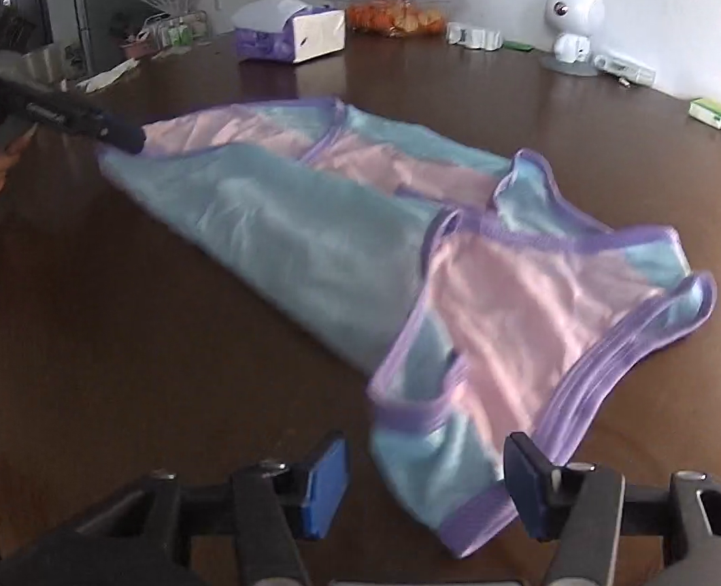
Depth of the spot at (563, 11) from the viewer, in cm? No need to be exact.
56

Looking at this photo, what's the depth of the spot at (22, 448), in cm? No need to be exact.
20

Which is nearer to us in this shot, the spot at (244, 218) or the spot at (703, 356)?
spot at (703, 356)

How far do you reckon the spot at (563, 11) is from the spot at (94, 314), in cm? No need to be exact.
64

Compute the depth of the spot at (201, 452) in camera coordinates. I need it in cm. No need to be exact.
19

